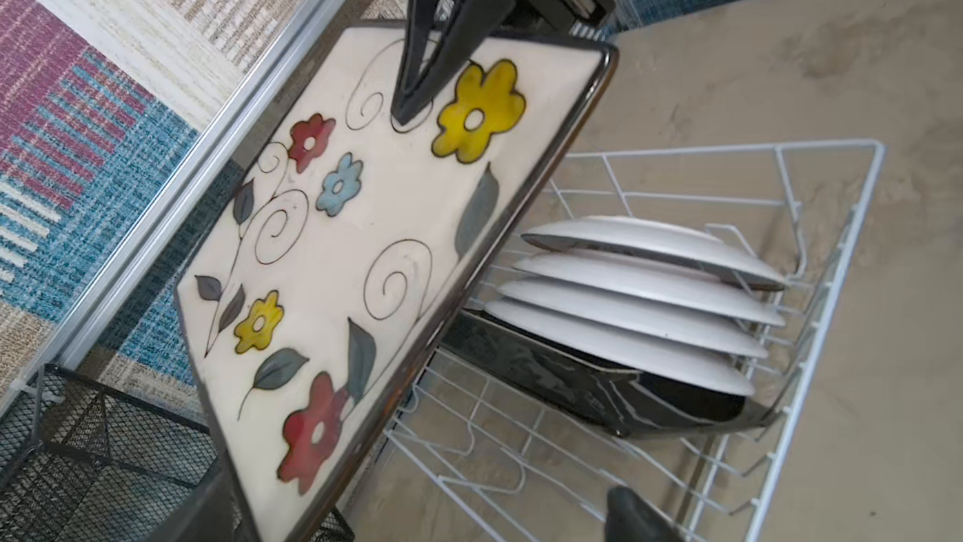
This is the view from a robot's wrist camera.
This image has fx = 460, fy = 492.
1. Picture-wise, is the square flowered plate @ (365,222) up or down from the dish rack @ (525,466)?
Up.
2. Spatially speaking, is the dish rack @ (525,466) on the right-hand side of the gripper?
Yes.
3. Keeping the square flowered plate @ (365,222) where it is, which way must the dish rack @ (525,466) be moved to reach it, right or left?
Left.
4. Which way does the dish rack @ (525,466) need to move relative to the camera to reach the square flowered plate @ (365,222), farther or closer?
Closer.
